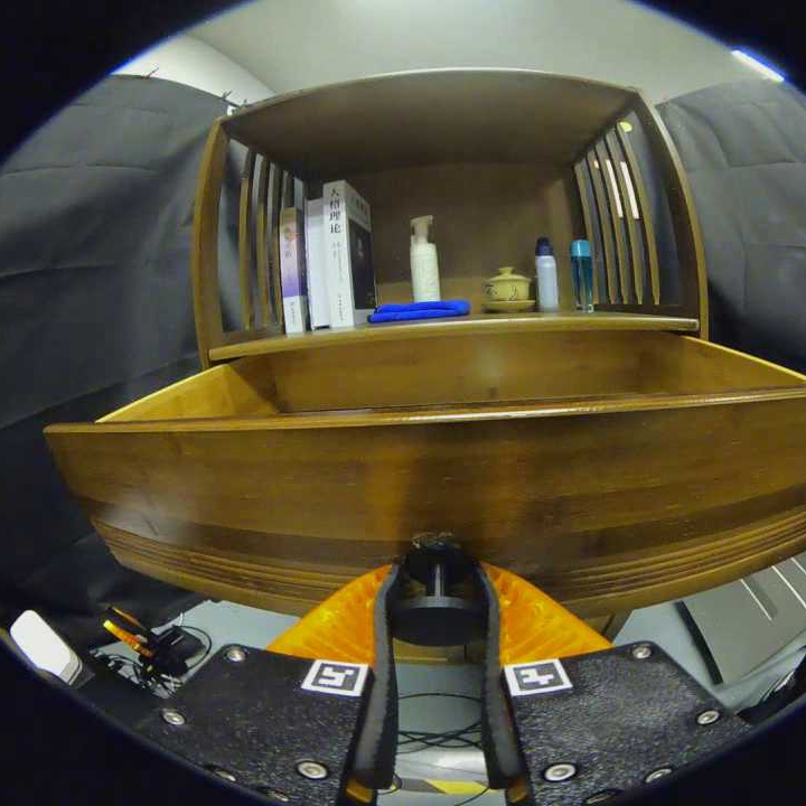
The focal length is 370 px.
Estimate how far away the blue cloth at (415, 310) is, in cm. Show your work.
Real span ≈ 14.5 cm
Edges: (371, 315), (469, 306)
Span in the image = √((469 − 371)² + (315 − 306)²) = 98 px
Distance from the camera = focal length × real span ÷ span in the image = 370 × 14.5 ÷ 98 = 54.7 cm
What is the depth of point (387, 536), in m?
0.149
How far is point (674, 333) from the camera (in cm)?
32.7
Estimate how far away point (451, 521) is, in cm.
14.3
